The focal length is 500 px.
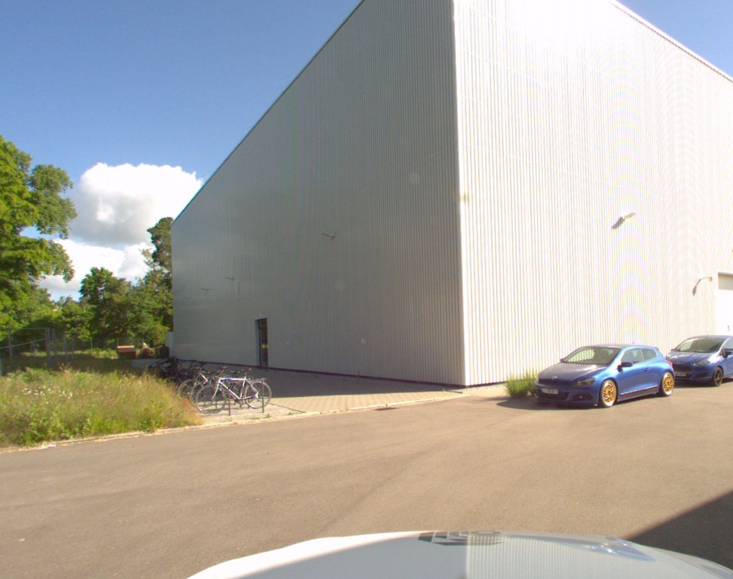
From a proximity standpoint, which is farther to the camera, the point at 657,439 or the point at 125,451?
the point at 125,451

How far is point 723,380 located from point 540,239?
278 inches

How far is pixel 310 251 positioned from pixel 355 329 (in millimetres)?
5742

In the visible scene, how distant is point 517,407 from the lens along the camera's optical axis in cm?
1082

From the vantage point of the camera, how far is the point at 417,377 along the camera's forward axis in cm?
1661

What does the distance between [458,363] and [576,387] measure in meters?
4.97

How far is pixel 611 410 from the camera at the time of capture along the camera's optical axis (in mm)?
9799

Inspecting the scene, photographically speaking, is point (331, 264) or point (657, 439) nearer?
point (657, 439)

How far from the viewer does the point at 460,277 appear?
48.4 feet

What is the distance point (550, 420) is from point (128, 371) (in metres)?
14.7

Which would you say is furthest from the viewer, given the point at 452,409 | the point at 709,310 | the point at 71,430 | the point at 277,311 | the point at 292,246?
the point at 277,311

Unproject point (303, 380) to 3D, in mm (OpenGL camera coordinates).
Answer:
(-2526, -3815, -21744)

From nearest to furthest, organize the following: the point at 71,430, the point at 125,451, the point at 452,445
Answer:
the point at 452,445, the point at 125,451, the point at 71,430

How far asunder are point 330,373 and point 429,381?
7.62 metres

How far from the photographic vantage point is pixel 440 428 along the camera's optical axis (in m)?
8.51

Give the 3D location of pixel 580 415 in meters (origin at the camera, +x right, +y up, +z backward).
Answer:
(4.28, -2.46, -9.33)

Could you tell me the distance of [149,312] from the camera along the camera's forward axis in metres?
86.4

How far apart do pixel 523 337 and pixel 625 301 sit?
19.5 feet

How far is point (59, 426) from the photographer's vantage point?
30.9ft

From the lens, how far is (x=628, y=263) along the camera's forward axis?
18.8m

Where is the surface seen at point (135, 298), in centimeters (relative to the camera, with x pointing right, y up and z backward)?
(-3457, -177, -8535)

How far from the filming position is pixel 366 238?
65.5ft
